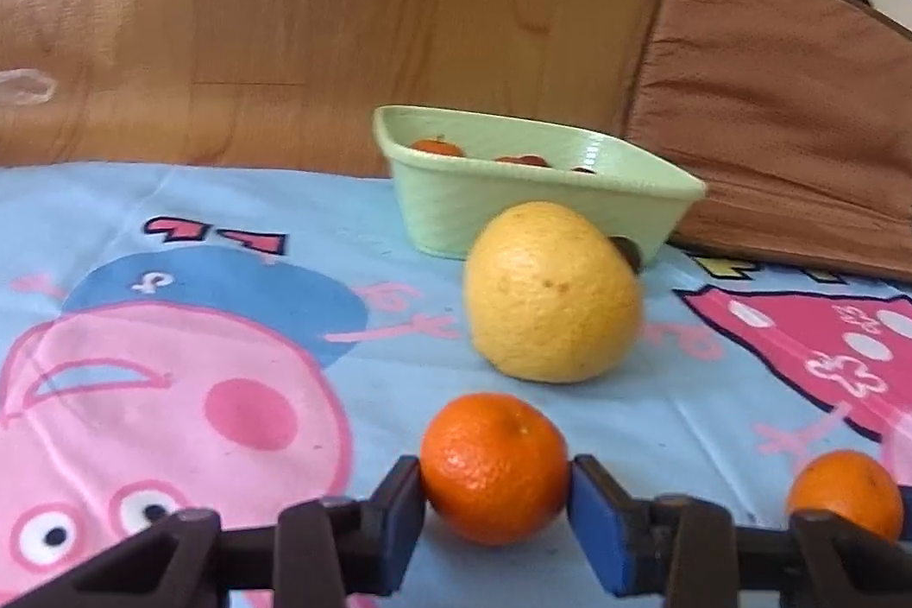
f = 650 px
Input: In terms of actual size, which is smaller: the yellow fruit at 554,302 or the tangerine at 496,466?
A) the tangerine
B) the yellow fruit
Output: A) the tangerine
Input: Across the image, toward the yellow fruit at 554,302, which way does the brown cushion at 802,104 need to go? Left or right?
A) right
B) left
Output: B) left
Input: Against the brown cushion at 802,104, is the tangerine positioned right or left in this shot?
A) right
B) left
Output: B) left
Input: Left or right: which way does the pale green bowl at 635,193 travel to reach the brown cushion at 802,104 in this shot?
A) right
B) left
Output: A) right
